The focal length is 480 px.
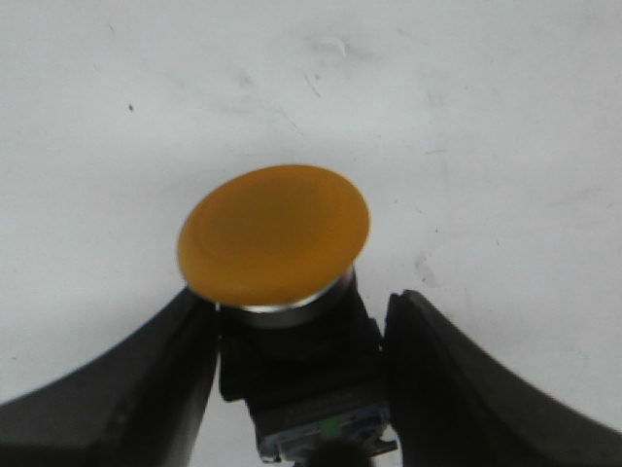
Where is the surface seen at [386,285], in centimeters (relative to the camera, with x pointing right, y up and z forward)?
(3.3, -3.3, 21.2)

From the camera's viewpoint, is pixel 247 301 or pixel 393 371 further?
pixel 393 371

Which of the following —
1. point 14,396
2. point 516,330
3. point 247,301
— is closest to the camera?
point 247,301

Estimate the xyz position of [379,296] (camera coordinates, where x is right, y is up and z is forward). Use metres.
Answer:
(0.030, -0.037, 0.212)

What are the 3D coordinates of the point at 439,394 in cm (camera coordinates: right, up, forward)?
(2.3, -3.3, 8.7)

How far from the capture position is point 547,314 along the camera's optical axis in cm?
22.1

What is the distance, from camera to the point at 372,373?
10.9 cm

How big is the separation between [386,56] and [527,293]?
0.125 metres

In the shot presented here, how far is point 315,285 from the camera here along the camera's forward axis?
0.090m

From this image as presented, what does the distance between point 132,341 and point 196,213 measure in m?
0.028

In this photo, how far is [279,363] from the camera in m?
0.106

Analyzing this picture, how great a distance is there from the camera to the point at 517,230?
221mm

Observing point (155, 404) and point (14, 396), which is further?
point (14, 396)

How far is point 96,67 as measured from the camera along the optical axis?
0.198m

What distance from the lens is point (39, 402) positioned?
0.221 ft

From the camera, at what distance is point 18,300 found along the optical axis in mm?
191

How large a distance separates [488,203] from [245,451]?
0.151 meters

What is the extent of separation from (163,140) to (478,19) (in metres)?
0.151

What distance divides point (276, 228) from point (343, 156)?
120mm

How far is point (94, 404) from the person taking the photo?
6.8cm

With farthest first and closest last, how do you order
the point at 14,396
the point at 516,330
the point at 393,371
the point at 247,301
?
1. the point at 516,330
2. the point at 14,396
3. the point at 393,371
4. the point at 247,301

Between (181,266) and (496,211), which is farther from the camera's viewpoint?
(496,211)

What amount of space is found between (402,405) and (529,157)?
0.157 m
